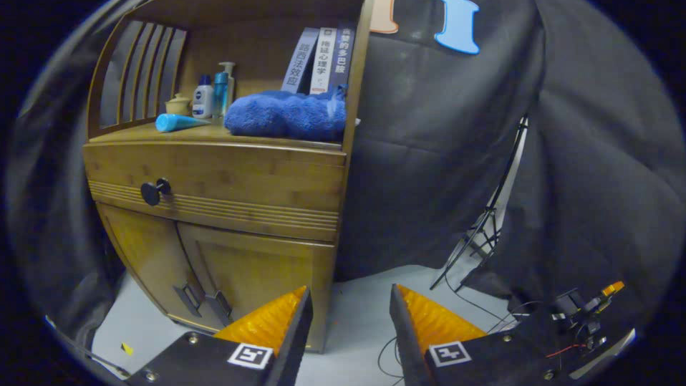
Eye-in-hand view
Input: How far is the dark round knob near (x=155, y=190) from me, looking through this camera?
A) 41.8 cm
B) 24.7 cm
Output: B
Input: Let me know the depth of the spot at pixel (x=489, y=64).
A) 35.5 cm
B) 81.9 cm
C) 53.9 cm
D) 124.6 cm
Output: C
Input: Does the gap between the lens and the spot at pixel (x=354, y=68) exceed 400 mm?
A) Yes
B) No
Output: B
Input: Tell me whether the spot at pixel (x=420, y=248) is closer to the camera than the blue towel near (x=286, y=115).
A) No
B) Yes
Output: A
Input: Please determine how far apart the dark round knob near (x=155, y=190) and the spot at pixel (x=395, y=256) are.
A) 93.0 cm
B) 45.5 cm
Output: A
